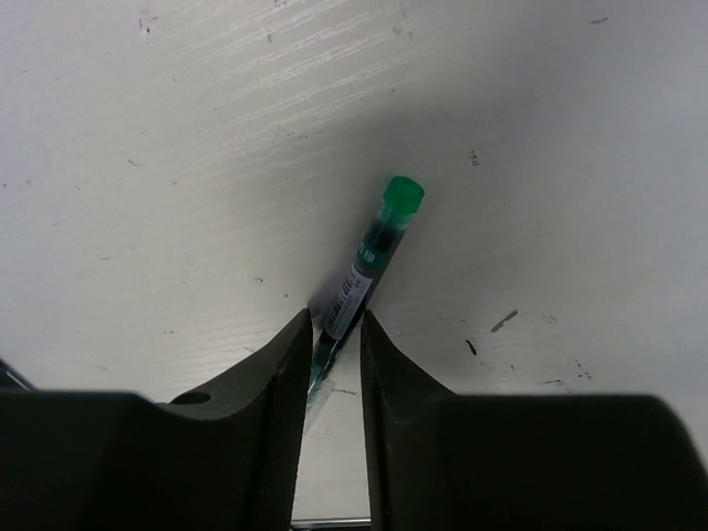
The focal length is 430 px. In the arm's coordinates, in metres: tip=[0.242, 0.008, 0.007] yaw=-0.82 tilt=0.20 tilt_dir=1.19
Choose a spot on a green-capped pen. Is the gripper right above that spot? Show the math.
Green-capped pen: at (382, 238)
Going straight down, the gripper lands at: (335, 320)
Offset right in the image ≈ 0.014 m
Offset up in the image ≈ 0.042 m
Image right, in the arm's axes = (cos(yaw), sin(yaw)) = (cos(-0.82), sin(-0.82)) = (0.682, -0.731)
Image up, in the arm's axes = (-sin(yaw), cos(yaw)) = (0.731, 0.682)
Move = offset right · image right + offset up · image up = 0.014 · (0.682, -0.731) + 0.042 · (0.731, 0.682) = (0.040, 0.018) m
New position = tip + move = (0.242, 0.008) + (0.040, 0.018) = (0.282, 0.026) m
Distance to move = √(0.040² + 0.018²) = 0.044 m
Lined up (within 0.02 m)? 0.044 ≥ 0.02, so no
